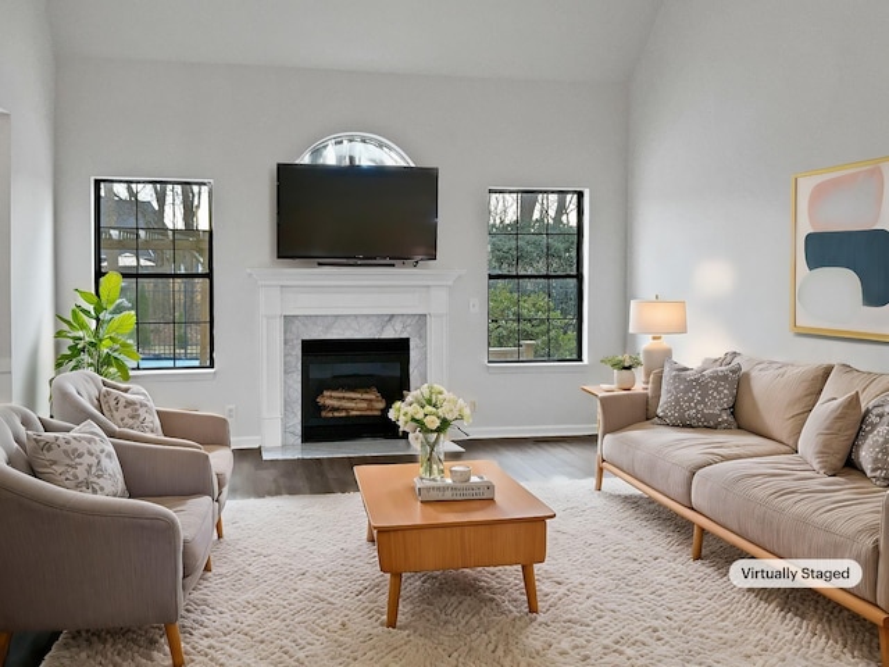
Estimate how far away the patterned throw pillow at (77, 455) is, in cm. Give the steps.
Endpoints: (28, 460), (119, 460)
True size: about 33.8 cm
Size in the image = 119 - 28 = 91 px
Focal length: about 860 px
Distance = focal length * true size / size in the image = 860 * 33.8 / 91 = 319.4 cm
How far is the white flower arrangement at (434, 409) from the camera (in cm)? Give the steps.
Endpoints: (388, 410), (472, 414)
True size: about 36.5 cm
Size in the image = sqrt((472 - 388)^2 + (414 - 410)^2) = 84 px
Distance = focal length * true size / size in the image = 860 * 36.5 / 84 = 373.7 cm
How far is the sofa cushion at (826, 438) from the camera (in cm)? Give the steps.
Endpoints: (854, 391), (822, 475)
True size: about 40.0 cm
Size in the image = sqrt((854 - 822)^2 + (475 - 391)^2) = 90 px
Distance = focal length * true size / size in the image = 860 * 40.0 / 90 = 382.2 cm
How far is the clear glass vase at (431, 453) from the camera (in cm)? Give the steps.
Endpoints: (431, 433), (431, 478)
True size: about 20.3 cm
Size in the image = 478 - 433 = 45 px
Distance = focal length * true size / size in the image = 860 * 20.3 / 45 = 388.0 cm
